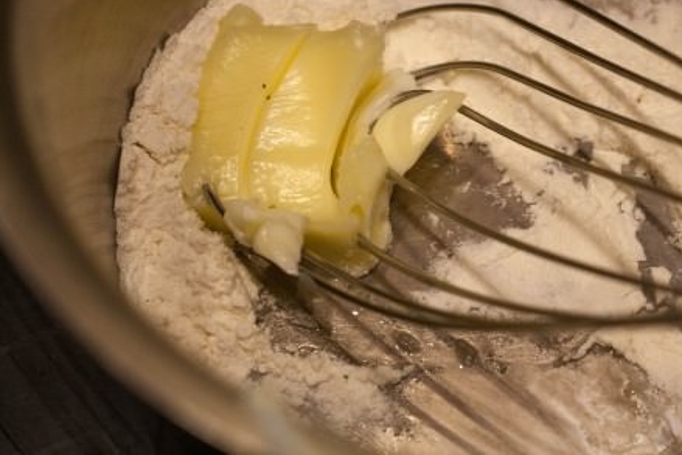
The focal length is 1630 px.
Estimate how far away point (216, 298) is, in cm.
31.9
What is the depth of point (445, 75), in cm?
35.0
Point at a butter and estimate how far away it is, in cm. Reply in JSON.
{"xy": [303, 137], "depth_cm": 31.7}
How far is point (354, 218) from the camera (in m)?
0.317
